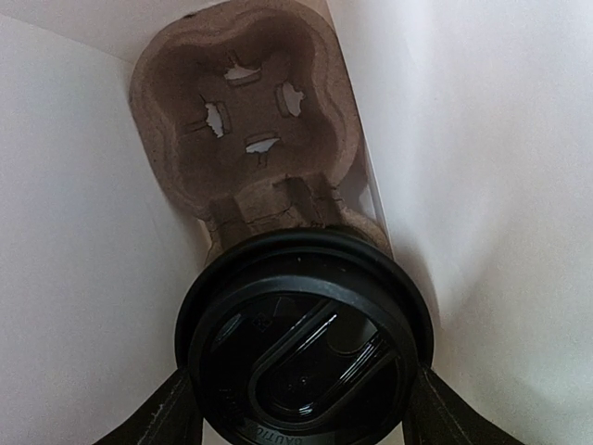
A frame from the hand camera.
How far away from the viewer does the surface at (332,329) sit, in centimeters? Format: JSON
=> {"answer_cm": 8.7}
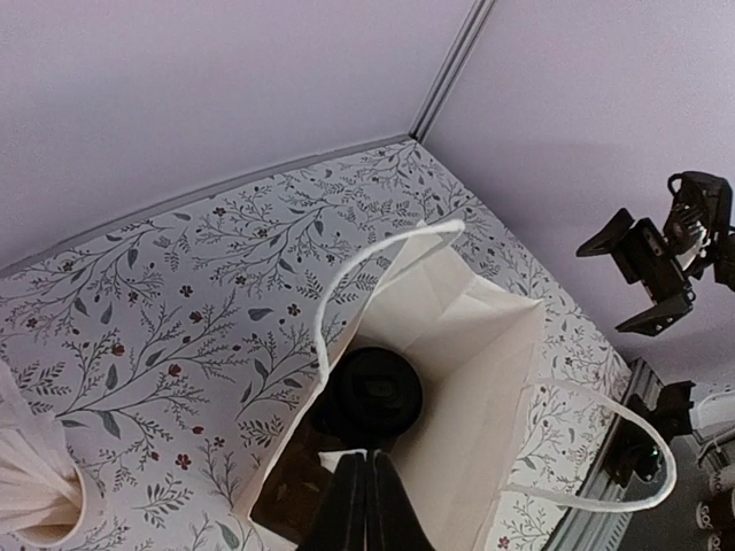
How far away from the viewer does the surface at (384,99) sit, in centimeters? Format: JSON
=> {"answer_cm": 71.9}
